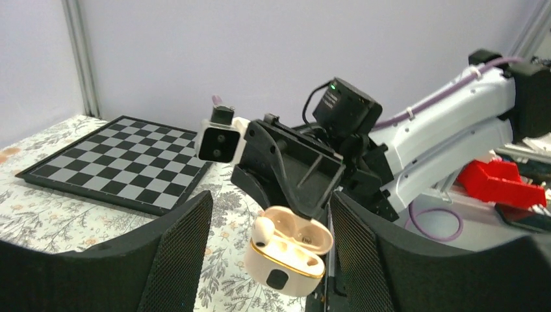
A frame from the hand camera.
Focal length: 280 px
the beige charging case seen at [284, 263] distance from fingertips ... 2.2 in
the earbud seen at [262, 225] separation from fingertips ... 1.3 in
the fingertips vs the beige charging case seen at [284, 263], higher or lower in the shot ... higher
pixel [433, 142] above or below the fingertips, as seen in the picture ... above
